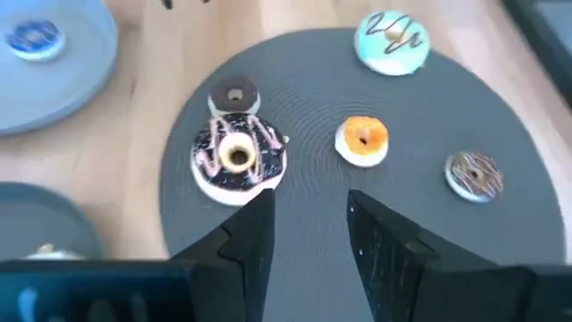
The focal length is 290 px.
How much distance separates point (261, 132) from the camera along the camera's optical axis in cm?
24.9

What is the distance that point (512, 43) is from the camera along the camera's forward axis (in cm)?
36.4

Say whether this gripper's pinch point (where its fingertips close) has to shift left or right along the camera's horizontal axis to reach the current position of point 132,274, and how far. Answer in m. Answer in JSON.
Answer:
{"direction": "left", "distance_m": 0.029}

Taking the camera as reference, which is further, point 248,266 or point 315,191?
point 315,191

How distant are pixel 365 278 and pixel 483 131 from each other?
286 millimetres

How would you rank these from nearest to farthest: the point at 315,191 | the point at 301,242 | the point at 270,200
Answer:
1. the point at 270,200
2. the point at 301,242
3. the point at 315,191

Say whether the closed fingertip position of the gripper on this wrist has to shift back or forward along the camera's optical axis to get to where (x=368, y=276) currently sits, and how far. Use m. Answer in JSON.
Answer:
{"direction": "back", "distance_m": 0.022}

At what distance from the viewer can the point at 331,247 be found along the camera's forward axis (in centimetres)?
24.1

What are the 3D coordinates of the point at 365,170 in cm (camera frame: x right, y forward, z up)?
(7.5, 27.3, -0.9)

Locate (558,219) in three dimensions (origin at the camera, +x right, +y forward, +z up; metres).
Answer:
(0.249, 0.263, -0.054)

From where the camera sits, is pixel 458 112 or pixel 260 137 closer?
pixel 260 137

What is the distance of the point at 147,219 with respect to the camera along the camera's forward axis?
0.797 feet

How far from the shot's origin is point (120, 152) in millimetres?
267

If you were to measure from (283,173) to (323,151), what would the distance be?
0.168 ft

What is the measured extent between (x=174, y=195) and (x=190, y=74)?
0.444 ft

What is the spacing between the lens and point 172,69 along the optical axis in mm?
313

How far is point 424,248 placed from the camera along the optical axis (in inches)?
2.58

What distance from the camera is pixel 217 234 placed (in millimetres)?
71

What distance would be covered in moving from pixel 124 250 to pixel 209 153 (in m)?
0.10

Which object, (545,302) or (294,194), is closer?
(545,302)

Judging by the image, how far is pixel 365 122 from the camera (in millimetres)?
269

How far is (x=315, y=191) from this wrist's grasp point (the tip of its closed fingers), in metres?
0.15

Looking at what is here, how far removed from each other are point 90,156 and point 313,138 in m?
0.21

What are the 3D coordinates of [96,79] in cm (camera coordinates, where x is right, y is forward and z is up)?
(-18.5, 28.5, 8.0)

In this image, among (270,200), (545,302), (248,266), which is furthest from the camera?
(270,200)

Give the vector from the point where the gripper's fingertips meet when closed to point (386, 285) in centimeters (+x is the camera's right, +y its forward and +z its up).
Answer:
(1.6, -3.4, -1.4)

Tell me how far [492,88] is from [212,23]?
333 millimetres
